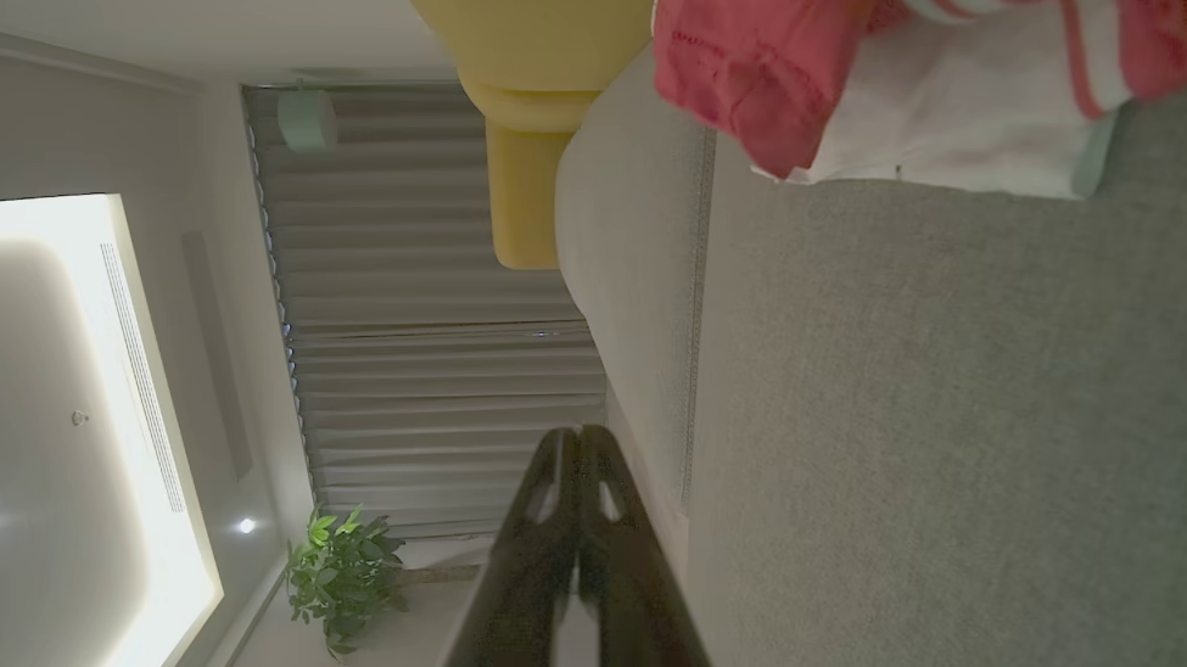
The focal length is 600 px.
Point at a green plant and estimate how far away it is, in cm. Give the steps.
Location: (346, 564)
Edge pixels: (344, 523), (349, 653)
Apparent size = √((349 - 344)² + (653 - 523)²) = 130 px
Physical size ≈ 72.7 cm
Depth = focal length × physical size / apparent size = 600 × 72.7 / 130 = 335.5 cm
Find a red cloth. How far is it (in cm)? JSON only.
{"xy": [773, 0], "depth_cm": 12.9}
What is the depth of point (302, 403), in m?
3.929
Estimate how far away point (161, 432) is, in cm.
299.3
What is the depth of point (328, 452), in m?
4.059
